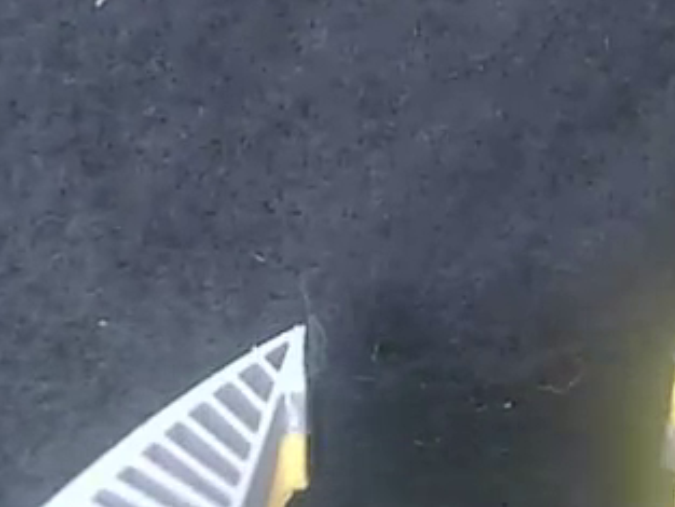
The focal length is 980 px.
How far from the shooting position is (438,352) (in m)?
0.13

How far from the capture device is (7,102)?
0.432 ft

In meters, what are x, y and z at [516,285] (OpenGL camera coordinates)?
(0.024, -0.004, -0.132)

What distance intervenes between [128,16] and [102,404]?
0.05 meters

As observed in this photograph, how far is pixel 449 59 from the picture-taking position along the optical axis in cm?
12.9

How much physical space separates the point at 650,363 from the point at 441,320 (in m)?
0.03

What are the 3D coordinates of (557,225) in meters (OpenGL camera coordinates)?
(0.030, 0.004, -0.131)

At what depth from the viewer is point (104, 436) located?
0.451 feet

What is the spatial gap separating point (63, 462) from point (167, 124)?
48mm

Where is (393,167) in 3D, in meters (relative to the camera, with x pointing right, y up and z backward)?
(0.007, 0.012, -0.131)

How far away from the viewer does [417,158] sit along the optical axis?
0.428 ft

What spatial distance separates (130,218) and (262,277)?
0.062ft

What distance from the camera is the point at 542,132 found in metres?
0.13

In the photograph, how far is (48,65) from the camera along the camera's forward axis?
0.13 metres

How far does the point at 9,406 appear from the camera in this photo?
0.14 metres

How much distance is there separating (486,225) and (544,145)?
13 mm

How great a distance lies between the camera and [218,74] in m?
0.13
